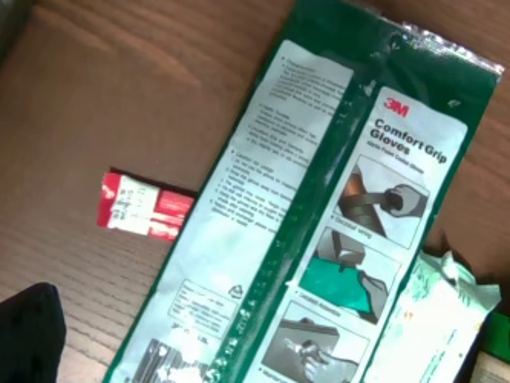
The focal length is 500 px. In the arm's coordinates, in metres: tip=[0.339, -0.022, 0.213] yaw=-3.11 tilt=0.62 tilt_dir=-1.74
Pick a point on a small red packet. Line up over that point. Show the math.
Small red packet: at (146, 207)
Going straight down, the gripper lands at: (231, 245)
Error right in the picture ≈ -0.051 m
Error up in the picture ≈ 0.022 m
Picture right, in the arm's axes = (cos(yaw), sin(yaw)) = (cos(-3.11), sin(-3.11)) = (-1.000, -0.032)
Picture up, in the arm's axes = (-sin(yaw), cos(yaw)) = (0.032, -1.000)
Move = error right * picture right + error up * picture up = -0.051 * (-1.000, -0.032) + 0.022 * (0.032, -1.000) = (0.052, -0.020) m
New position = tip + move = (0.339, -0.022) + (0.052, -0.020) = (0.391, -0.042) m
Length of the move = sqrt(0.052^2 + (-0.020)^2) = 0.056 m
Lined up before moving (within 0.02 m)? 0.056 >= 0.02, so no
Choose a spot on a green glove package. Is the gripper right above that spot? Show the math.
Green glove package: at (258, 328)
Going straight down, the gripper lands at: (231, 245)
Error right in the picture ≈ 0.017 m
Error up in the picture ≈ -0.047 m
Picture right, in the arm's axes = (cos(yaw), sin(yaw)) = (cos(-3.11), sin(-3.11)) = (-1.000, -0.032)
Picture up, in the arm's axes = (-sin(yaw), cos(yaw)) = (0.032, -1.000)
Move = error right * picture right + error up * picture up = 0.017 * (-1.000, -0.032) + (-0.047) * (0.032, -1.000) = (-0.019, 0.046) m
New position = tip + move = (0.339, -0.022) + (-0.019, 0.046) = (0.320, 0.024) m
Length of the move = sqrt((-0.019)^2 + 0.046^2) = 0.050 m
Lined up (within 0.02 m)? 0.050 >= 0.02, so no
